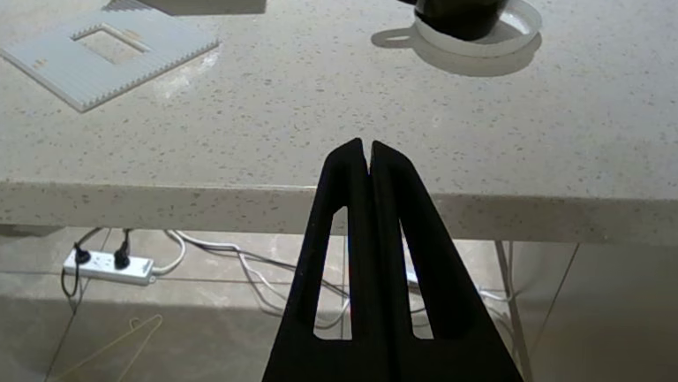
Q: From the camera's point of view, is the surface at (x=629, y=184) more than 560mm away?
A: No.
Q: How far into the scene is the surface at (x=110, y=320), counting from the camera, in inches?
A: Approx. 50.6in.
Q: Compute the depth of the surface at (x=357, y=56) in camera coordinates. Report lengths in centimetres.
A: Approx. 45.9cm.
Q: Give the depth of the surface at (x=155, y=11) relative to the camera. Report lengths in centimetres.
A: Approx. 50.7cm.
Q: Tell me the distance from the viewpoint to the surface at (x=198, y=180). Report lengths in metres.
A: Approx. 0.347m.
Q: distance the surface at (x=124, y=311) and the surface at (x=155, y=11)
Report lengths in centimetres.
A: Approx. 97.1cm.
